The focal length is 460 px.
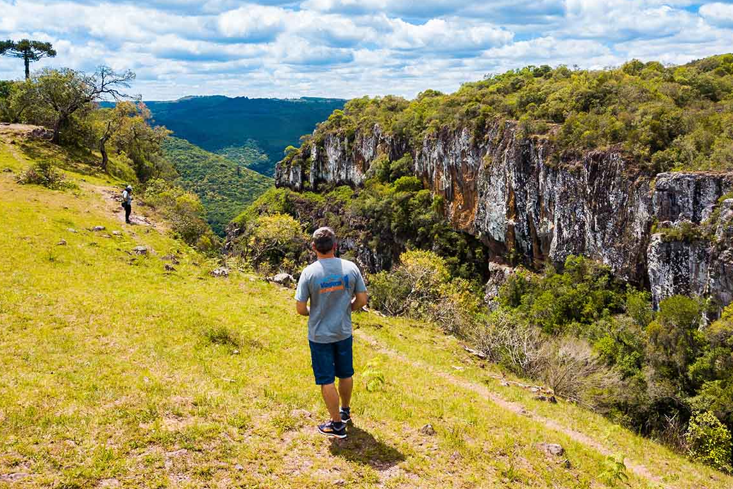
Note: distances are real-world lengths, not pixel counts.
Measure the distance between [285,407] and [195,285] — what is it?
33.5ft

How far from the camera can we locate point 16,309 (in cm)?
1075

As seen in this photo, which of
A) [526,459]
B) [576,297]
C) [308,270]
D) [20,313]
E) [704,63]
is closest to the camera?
[308,270]

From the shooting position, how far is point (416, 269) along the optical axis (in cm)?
3946

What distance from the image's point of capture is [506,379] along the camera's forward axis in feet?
46.2

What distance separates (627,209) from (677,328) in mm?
11926

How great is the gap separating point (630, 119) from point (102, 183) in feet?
135

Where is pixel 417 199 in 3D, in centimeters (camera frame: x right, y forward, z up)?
(745, 6736, 662)

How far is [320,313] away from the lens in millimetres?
6147

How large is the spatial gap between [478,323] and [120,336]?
51.0 feet

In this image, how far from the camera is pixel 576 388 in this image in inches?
608

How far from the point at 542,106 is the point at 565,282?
2016 centimetres

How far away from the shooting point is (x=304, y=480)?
5.84 meters

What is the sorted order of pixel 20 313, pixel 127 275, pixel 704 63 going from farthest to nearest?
pixel 704 63
pixel 127 275
pixel 20 313

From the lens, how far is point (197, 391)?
7.94 m

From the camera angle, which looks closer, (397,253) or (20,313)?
(20,313)

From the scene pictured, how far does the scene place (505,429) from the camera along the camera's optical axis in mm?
8341

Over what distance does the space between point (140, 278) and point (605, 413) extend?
17.1 meters

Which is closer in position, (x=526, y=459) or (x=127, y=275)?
(x=526, y=459)

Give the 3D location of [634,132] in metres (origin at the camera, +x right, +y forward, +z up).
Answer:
(20.79, 35.47, 8.67)

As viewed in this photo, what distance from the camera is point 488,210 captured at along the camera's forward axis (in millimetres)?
54250

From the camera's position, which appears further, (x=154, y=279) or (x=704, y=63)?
(x=704, y=63)

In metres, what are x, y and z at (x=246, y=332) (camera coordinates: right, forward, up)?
(-3.01, 11.56, -2.20)
